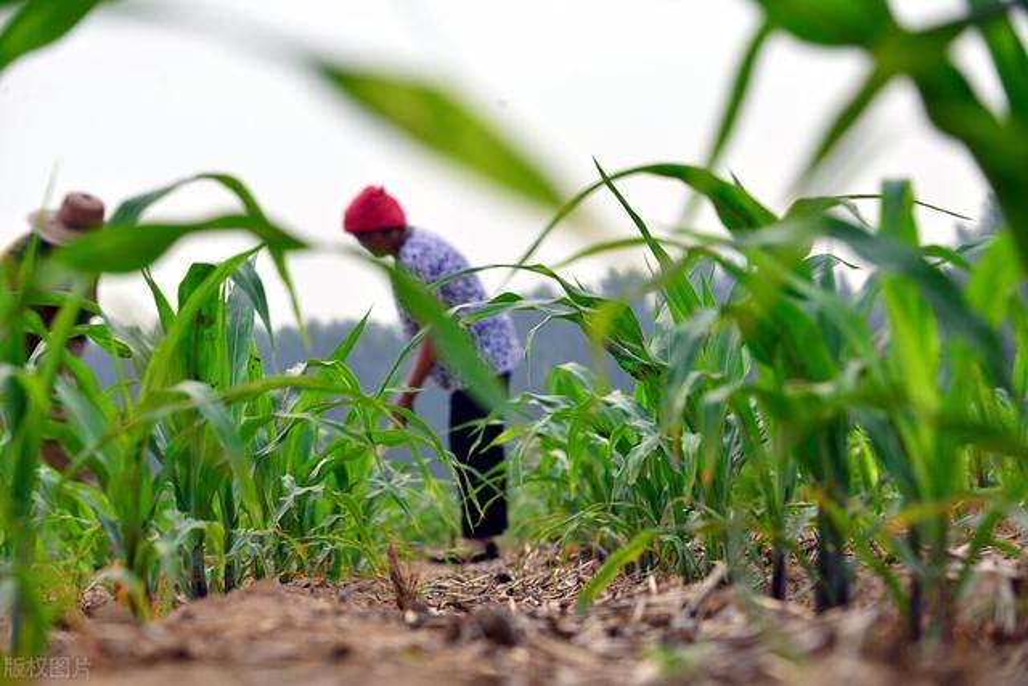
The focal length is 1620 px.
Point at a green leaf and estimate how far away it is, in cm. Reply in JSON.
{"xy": [694, 179], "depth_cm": 315.2}
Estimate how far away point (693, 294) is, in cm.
343.4
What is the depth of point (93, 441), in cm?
312.7
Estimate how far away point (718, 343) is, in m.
3.369
